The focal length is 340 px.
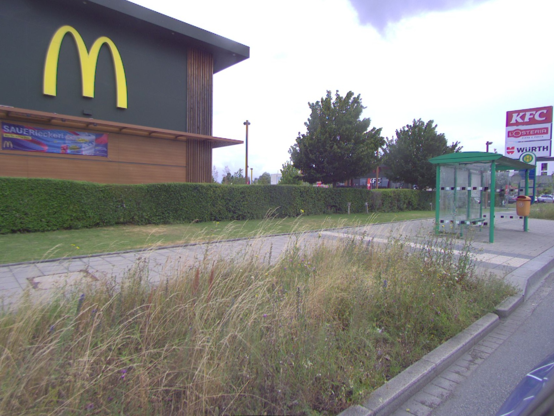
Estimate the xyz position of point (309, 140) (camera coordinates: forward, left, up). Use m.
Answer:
(17.60, -1.66, 3.32)

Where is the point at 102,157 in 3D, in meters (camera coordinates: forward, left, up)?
(15.54, 8.09, 2.26)

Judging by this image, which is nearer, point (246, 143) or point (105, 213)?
point (105, 213)

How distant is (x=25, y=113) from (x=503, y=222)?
67.2ft

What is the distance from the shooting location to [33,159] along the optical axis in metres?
13.7

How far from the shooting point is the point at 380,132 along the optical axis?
17.6 metres

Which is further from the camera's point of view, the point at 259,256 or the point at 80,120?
the point at 80,120

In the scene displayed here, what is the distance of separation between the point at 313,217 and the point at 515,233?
7194 millimetres

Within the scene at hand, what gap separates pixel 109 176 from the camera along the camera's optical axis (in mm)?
15801

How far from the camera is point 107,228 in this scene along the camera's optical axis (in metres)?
9.70

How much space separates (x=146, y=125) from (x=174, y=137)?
7.05ft

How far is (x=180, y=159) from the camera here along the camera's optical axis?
18.3 m

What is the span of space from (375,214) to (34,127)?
15.8 m

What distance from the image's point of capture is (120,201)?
10.5 metres

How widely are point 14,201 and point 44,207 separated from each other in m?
0.69

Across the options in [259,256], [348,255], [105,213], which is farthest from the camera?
[105,213]

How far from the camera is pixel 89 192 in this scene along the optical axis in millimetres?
9755

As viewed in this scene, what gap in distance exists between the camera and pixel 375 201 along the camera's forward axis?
20547 mm

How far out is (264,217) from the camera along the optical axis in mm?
14633

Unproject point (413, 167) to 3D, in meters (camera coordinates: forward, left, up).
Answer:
(25.31, -9.86, 2.84)

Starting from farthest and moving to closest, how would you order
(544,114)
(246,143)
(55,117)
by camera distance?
(544,114), (246,143), (55,117)

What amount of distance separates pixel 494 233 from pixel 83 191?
42.4ft

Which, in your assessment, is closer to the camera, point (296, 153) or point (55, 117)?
point (55, 117)
